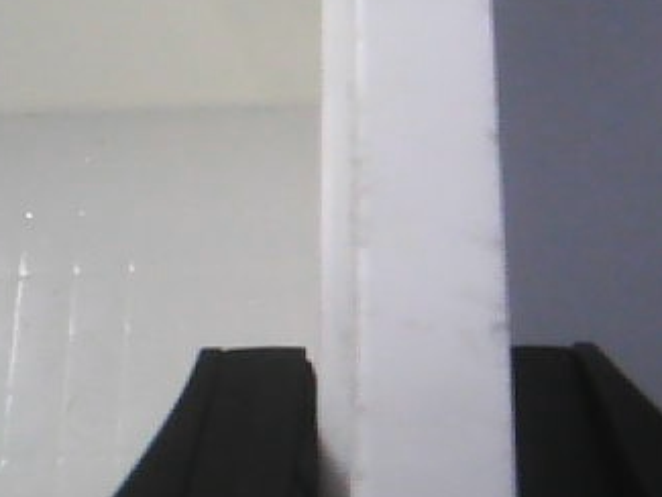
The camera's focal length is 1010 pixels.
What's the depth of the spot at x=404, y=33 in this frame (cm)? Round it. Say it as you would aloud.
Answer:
ten centimetres
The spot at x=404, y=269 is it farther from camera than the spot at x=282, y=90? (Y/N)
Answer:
N
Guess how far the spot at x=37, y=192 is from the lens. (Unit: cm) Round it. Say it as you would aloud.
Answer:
thirty-three centimetres
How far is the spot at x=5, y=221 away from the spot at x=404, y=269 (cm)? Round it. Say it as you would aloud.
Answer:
twenty-six centimetres
